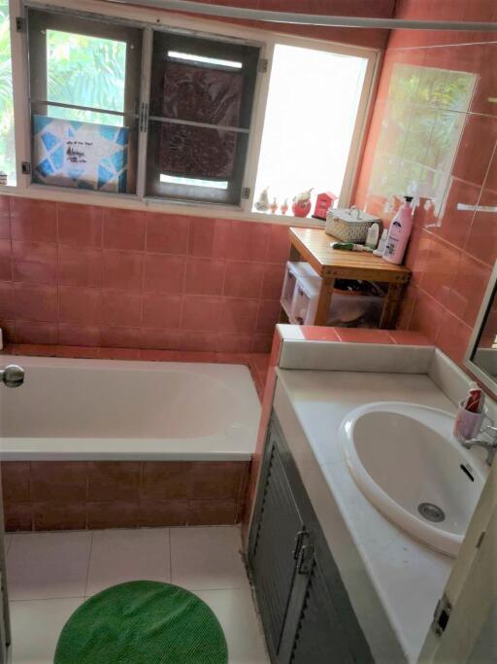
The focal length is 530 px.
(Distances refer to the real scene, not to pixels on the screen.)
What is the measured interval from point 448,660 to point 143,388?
2120 millimetres

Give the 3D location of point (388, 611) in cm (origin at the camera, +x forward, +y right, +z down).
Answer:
(96, 26, 51)

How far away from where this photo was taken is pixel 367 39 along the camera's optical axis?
94.3 inches

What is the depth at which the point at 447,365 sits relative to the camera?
172 cm

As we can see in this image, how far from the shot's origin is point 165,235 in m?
2.57

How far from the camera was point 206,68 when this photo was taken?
2.36m

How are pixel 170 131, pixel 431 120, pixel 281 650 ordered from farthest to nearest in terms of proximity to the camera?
pixel 170 131 > pixel 431 120 > pixel 281 650

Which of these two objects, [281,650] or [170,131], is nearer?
[281,650]

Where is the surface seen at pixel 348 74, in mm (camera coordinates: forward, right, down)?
(2572, 491, -1258)

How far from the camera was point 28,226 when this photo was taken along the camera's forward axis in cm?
245

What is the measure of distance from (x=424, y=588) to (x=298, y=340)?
0.86m

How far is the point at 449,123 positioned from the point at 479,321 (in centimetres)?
74

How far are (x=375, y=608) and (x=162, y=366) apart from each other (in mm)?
1820

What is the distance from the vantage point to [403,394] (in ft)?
5.59

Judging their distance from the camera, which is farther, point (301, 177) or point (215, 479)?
point (301, 177)

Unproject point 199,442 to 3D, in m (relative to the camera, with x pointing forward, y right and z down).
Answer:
(2.12, -0.20, 0.45)

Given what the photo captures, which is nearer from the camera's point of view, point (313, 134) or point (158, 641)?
point (158, 641)

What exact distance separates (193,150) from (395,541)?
1.97 m

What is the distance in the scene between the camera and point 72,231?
248 centimetres

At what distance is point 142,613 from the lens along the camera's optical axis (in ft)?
6.09

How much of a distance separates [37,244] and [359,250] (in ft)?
4.88

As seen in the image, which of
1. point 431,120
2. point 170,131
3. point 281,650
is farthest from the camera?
point 170,131

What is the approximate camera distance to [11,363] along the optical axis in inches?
97.6
